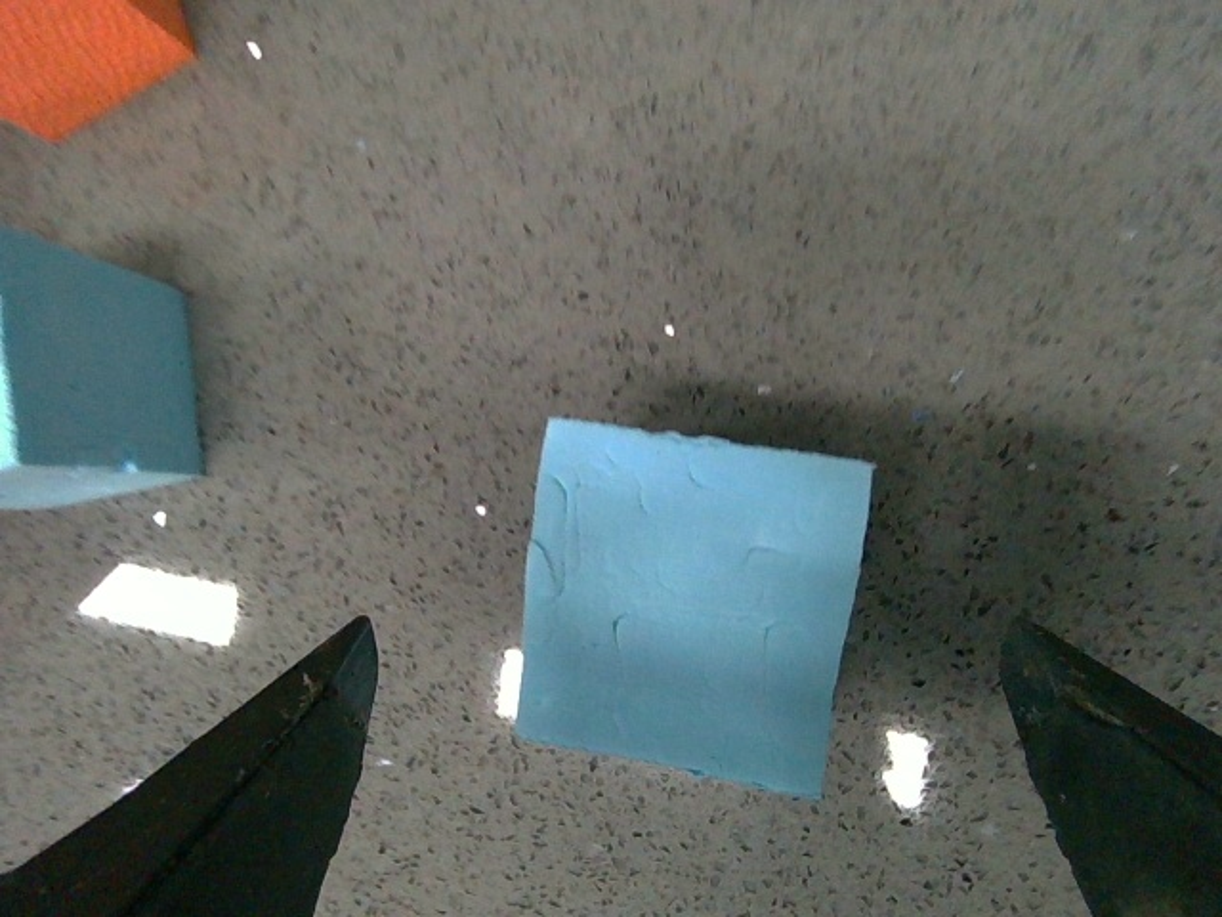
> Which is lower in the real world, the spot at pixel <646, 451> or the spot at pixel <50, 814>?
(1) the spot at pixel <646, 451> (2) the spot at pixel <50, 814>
(2) the spot at pixel <50, 814>
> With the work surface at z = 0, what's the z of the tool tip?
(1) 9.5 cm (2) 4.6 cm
(1) 9.5 cm
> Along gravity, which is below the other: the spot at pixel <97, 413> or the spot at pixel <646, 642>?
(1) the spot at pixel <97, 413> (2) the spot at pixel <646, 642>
(1) the spot at pixel <97, 413>
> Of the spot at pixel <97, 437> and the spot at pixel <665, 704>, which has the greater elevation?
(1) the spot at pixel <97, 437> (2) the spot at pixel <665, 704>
(2) the spot at pixel <665, 704>
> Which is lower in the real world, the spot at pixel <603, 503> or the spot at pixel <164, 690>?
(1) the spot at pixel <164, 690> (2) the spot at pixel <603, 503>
(1) the spot at pixel <164, 690>
